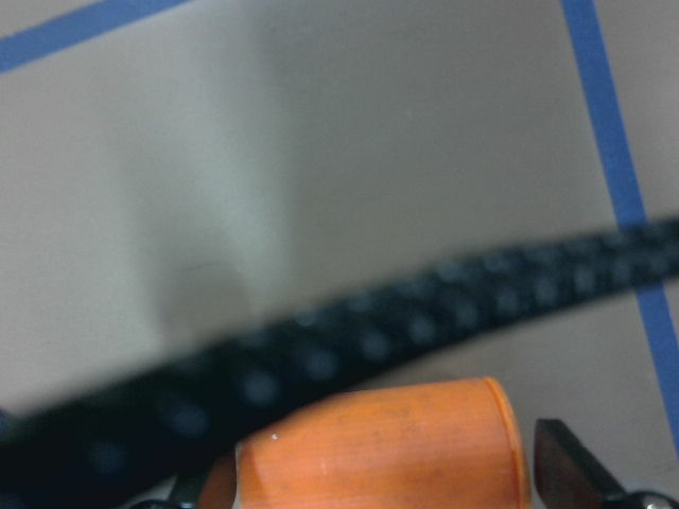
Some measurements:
- the orange cylinder at (428, 445) lateral position vs fingertips: Right by 12 millimeters
